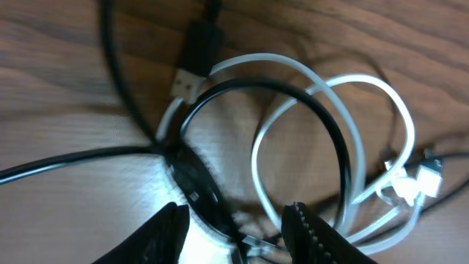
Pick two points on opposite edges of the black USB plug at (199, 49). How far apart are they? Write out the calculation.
Actual size ~ 1.5 cm
Edges: (184, 45), (217, 55)
Apparent size = sqrt((217 - 184)**2 + (55 - 45)**2) = 34 px
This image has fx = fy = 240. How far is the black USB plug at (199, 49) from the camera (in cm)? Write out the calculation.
Depth = focal length * actual size / apparent size = 240 * 1.5 / 34 = 10.6 cm
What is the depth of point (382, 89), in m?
0.130
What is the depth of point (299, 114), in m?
0.127
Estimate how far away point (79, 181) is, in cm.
11.3
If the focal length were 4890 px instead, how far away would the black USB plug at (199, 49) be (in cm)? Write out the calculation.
Depth = focal length * actual size / apparent size = 4890 * 1.5 / 34 = 215.7 cm
